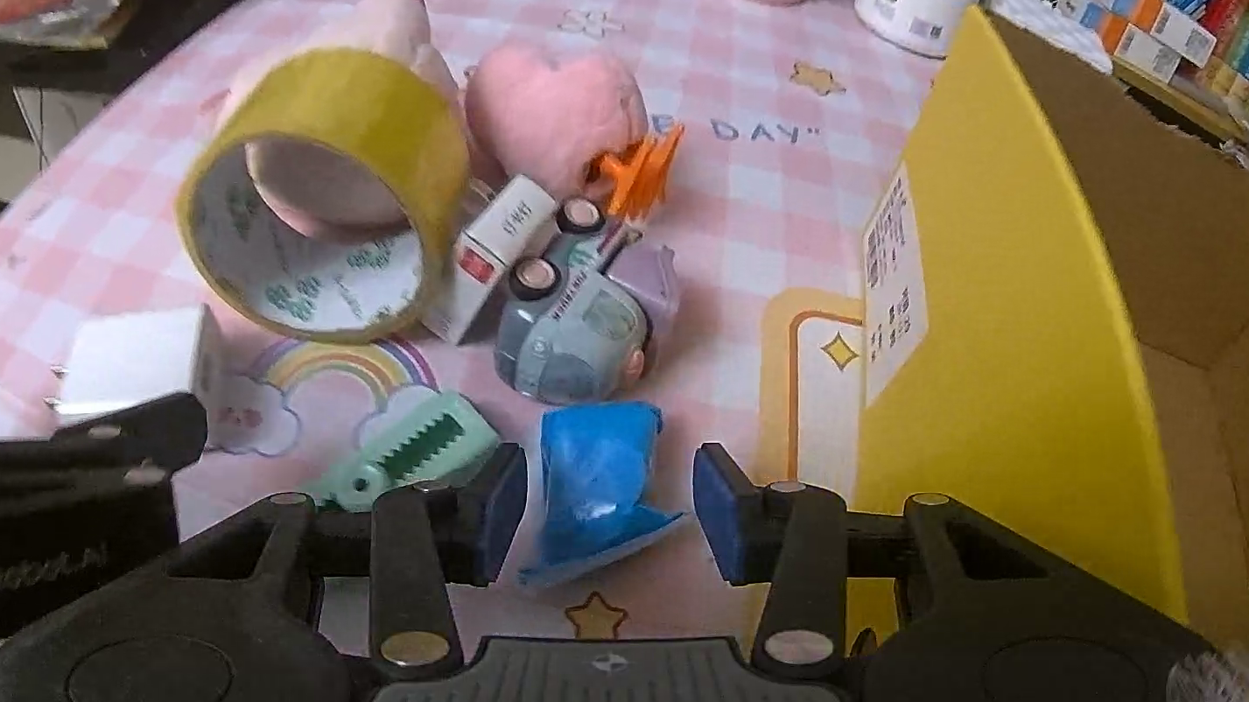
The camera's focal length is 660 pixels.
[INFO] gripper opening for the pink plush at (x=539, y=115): 0.059 meters
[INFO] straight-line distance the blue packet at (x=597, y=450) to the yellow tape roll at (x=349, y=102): 0.112 meters
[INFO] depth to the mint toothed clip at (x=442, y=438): 0.176 meters
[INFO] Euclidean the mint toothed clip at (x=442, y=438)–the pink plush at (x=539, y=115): 0.120 meters
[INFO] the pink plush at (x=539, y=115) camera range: 0.228 meters
